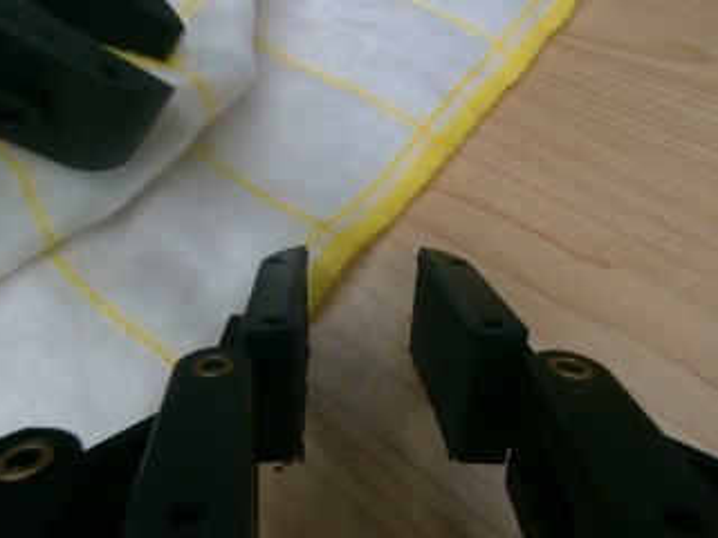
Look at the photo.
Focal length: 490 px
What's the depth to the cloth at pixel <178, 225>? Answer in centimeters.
About 12.1 cm
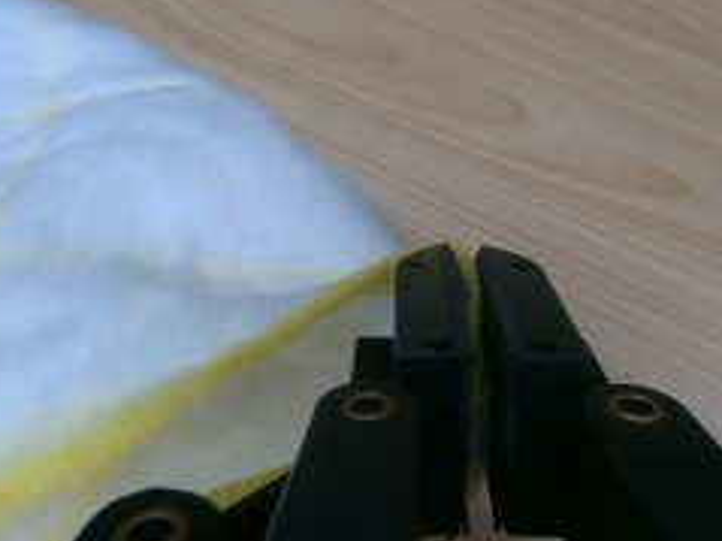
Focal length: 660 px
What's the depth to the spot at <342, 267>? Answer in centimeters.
About 16.1 cm
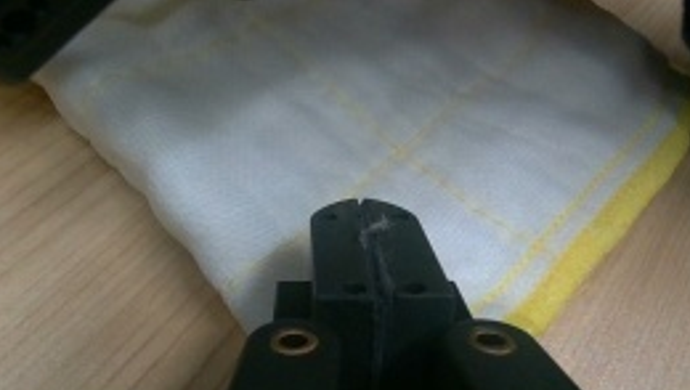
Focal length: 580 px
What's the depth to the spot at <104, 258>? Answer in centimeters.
About 11.2 cm
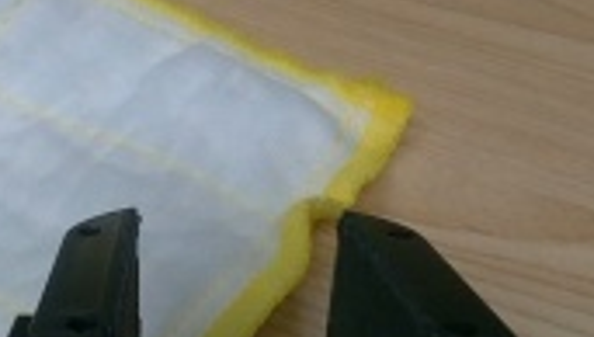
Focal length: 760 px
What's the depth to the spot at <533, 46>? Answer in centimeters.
About 19.4 cm
